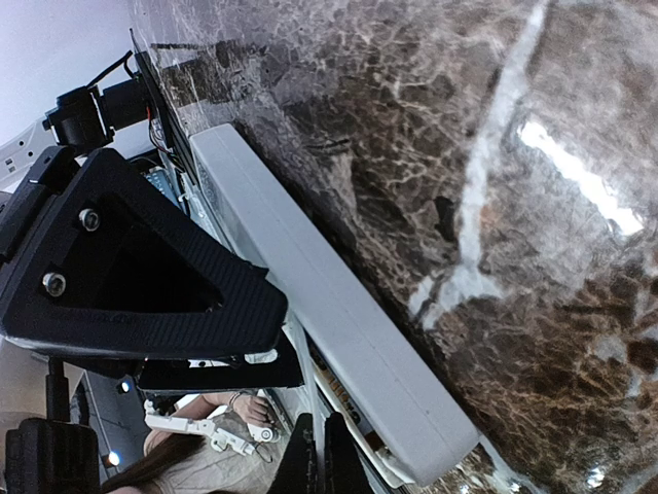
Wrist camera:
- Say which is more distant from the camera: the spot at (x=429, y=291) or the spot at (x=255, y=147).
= spot at (x=255, y=147)
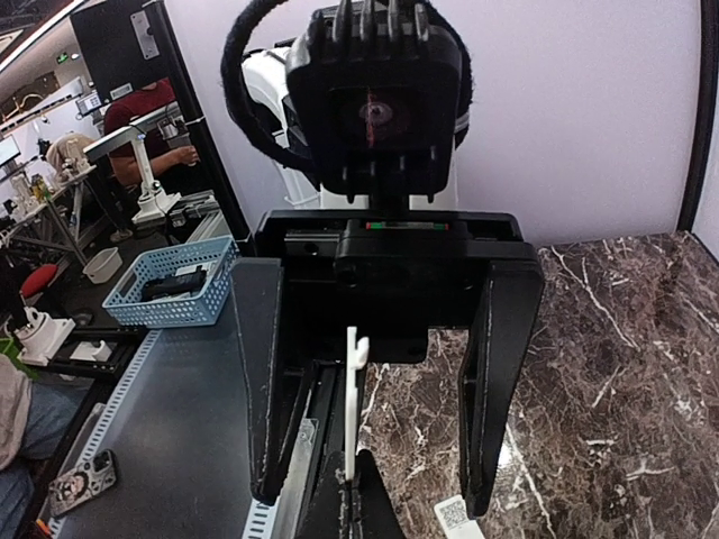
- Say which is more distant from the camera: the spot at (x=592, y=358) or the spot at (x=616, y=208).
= spot at (x=616, y=208)
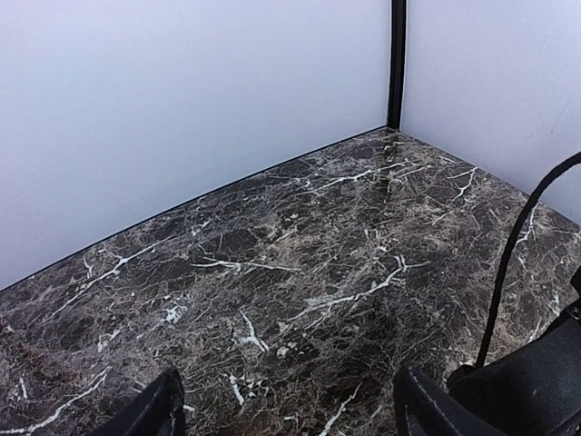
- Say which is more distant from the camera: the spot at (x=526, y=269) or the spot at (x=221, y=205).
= spot at (x=221, y=205)
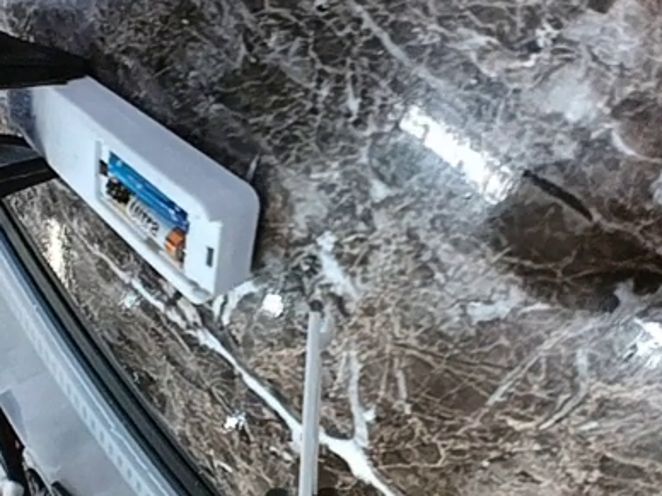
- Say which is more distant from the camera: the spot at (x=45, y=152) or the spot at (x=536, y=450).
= spot at (x=45, y=152)
